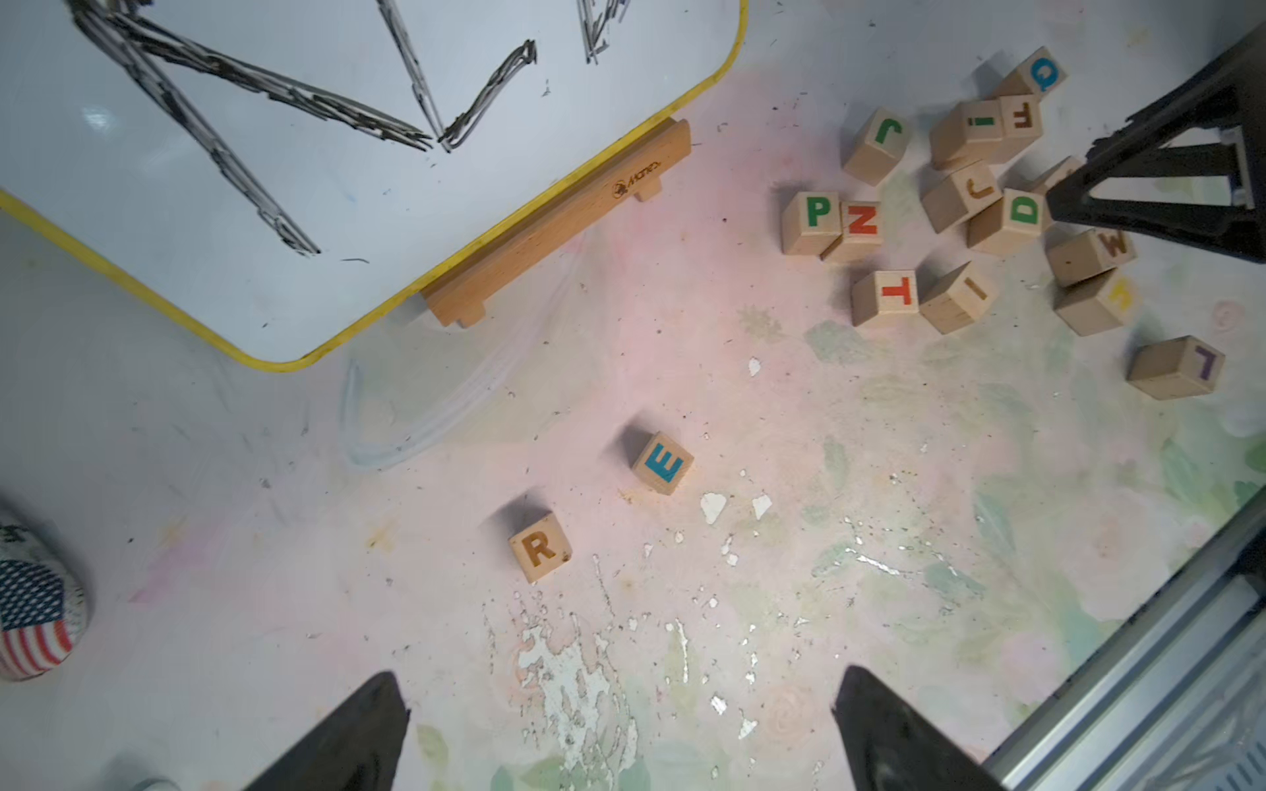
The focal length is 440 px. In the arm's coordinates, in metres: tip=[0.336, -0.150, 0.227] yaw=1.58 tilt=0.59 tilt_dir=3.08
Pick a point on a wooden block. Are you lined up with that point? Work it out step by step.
Wooden block: pixel (542, 550)
Going straight down, the gripper lands at: (603, 538)
Offset right in the picture: about -0.038 m
Offset up in the picture: about -0.003 m
Picture right, in the arm's axes = (cos(yaw), sin(yaw)) = (cos(1.58), sin(1.58)) = (-0.009, 1.000)
Picture up, in the arm's axes = (-sin(yaw), cos(yaw)) = (-1.000, -0.009)
Move = offset right * picture right + offset up * picture up = -0.038 * (-0.009, 1.000) + (-0.003) * (-1.000, -0.009) = (0.003, -0.038) m
New position = tip + move = (0.336, -0.150) + (0.003, -0.038) = (0.339, -0.188) m
Length of the move = sqrt(0.003^2 + (-0.038)^2) = 0.038 m
Lined up (within 0.02 m)? 0.038 >= 0.02, so no
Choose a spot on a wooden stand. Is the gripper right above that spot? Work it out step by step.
Wooden stand: pixel (455, 298)
Going straight down, the gripper lands at: (603, 538)
Offset right in the picture: about -0.088 m
Offset up in the picture: about 0.137 m
Picture right, in the arm's axes = (cos(yaw), sin(yaw)) = (cos(1.58), sin(1.58)) = (-0.009, 1.000)
Picture up, in the arm's axes = (-sin(yaw), cos(yaw)) = (-1.000, -0.009)
Move = offset right * picture right + offset up * picture up = -0.088 * (-0.009, 1.000) + 0.137 * (-1.000, -0.009) = (-0.136, -0.089) m
New position = tip + move = (0.336, -0.150) + (-0.136, -0.089) = (0.200, -0.239) m
Length of the move = sqrt((-0.136)^2 + (-0.089)^2) = 0.163 m
Lined up (within 0.02 m)? 0.163 >= 0.02, so no
